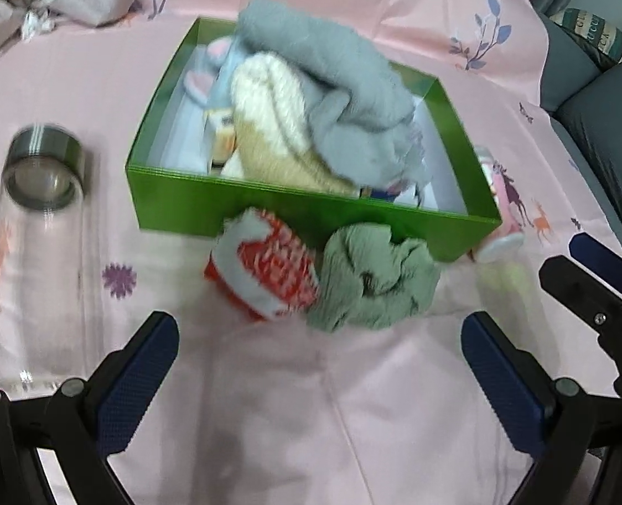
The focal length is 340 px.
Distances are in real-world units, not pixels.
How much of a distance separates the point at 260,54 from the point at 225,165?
8.3 cm

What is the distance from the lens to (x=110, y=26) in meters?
0.304

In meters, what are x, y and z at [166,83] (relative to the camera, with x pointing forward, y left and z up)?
(0.212, 0.109, 0.122)

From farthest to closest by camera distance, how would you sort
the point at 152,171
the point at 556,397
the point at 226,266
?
the point at 226,266 → the point at 152,171 → the point at 556,397

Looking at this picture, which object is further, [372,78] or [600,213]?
[600,213]

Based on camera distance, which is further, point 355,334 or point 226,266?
point 355,334

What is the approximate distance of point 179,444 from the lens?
0.544ft

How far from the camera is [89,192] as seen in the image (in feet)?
0.714

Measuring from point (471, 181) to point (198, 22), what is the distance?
0.296m

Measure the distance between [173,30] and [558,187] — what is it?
2.086ft

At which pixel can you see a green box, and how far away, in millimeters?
[268,203], 199 millimeters

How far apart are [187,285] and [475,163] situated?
0.255m

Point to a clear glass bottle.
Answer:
[41, 244]

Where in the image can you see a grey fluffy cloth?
(340, 78)

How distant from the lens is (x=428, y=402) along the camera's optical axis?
22.2 cm

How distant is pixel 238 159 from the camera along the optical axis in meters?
0.230

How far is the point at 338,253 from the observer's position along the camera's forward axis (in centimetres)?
21.6

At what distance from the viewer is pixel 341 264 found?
0.212 meters

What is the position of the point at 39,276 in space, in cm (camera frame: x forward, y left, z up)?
(17.9, 18.7, -2.2)

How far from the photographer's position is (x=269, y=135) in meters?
0.221

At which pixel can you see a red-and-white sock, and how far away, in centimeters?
(268, 266), 19.1 centimeters

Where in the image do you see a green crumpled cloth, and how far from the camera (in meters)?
(373, 283), 0.216 meters
